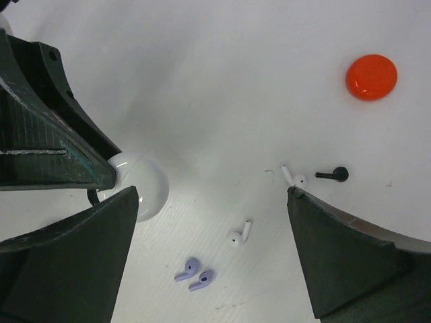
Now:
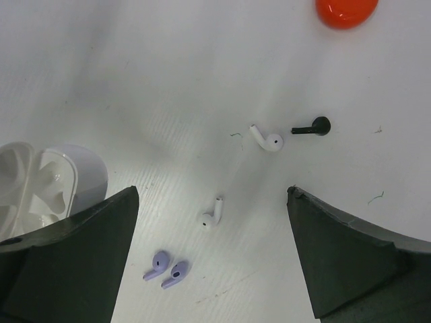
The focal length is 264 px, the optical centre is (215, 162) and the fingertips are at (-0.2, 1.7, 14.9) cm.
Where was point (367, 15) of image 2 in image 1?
[386, 92]
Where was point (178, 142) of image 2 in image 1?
[218, 171]
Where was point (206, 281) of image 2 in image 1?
[227, 291]
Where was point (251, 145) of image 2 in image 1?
[281, 181]
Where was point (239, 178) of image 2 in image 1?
[267, 207]
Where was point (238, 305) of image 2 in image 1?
[251, 317]
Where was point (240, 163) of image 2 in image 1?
[269, 195]
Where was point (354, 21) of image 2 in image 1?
[375, 96]
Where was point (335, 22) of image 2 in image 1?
[360, 95]
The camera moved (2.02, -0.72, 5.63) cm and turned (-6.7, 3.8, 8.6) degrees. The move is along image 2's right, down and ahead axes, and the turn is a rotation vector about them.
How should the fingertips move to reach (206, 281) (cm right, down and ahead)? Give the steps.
Same point in image 1: (227, 291)
Lens distortion: small
Corrected for the turn = (227, 291) rotated by (6.7, -3.8, -8.6) degrees = (225, 253)
Disparity in y = 253 - 281 = -28 px
Pixels from centre = 253 - 162 = 91 px
Depth = (focal length × move down - pixels from centre × move ahead) / disparity = (264 × (-0.72) - 91 × 5.63) / (-28) = (-190.08 - 512.33) / (-28) = -702.41 / (-28) = 25.1 cm
Right of the camera = (x - centre x) × depth / focal length = (206 - 215) × 25.1 / 264 = -0.9 cm
Down from the camera = (y - centre y) × depth / focal length = (281 - 162) × 25.1 / 264 = 11.3 cm
From the fingertips = (right, down, depth) - fingertips = (-0.9, 11.3, 25.1) - (-0.2, 1.7, 14.9) = (-0.7, 9.6, 10.2) cm
Would the fingertips close on that exact spot? no
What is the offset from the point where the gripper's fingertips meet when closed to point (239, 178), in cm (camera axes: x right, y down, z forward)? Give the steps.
Same point in image 1: (267, 207)
Lens distortion: small
Corrected for the turn = (267, 207) rotated by (6.7, -3.8, -8.6) degrees = (252, 169)
Disparity in x = 252 - 239 = 13 px
Pixels from centre = 252 - 215 = 37 px
Depth = (focal length × move right - pixels from centre × move ahead) / disparity = (264 × 2.02 - 37 × 5.63) / 13 = (533.28 - 208.31) / 13 = 324.97 / 13 = 25.0 cm
Right of the camera = (x - centre x) × depth / focal length = (239 - 215) × 25.0 / 264 = 2.3 cm
Down from the camera = (y - centre y) × depth / focal length = (178 - 162) × 25.0 / 264 = 1.5 cm
From the fingertips = (right, down, depth) - fingertips = (2.3, 1.5, 25.0) - (-0.2, 1.7, 14.9) = (2.5, -0.2, 10.1) cm
Would the fingertips close on that exact spot? no
